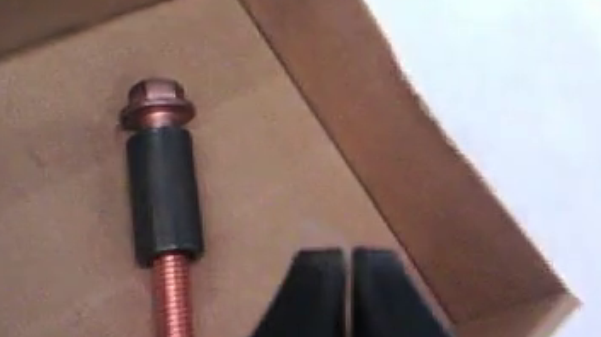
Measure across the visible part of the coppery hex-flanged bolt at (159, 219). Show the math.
Actual span: about 1.7 cm
Endpoints: (132, 222), (200, 217)
Span in pixels = sqrt((200 - 132)^2 + (222 - 217)^2) = 68 px
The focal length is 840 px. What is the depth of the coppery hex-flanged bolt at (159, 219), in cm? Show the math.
Distance from the camera = focal length * actual span / span in pixels = 840 * 1.7 / 68 = 21.0 cm
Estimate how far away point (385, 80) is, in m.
0.240
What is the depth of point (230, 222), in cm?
23.9
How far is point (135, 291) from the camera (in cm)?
21.8
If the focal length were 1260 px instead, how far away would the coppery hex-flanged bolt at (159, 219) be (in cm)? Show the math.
Distance from the camera = focal length * actual span / span in pixels = 1260 * 1.7 / 68 = 31.5 cm
